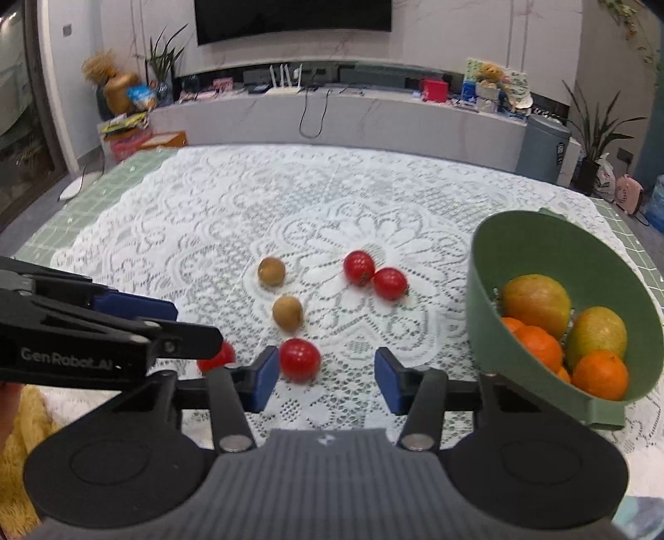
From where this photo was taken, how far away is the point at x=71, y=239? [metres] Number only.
0.378

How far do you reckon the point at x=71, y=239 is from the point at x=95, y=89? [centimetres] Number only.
257.4

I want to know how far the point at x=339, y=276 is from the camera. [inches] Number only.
12.0

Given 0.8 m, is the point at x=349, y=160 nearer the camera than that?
yes

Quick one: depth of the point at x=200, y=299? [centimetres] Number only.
28.5

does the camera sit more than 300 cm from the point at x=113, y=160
no

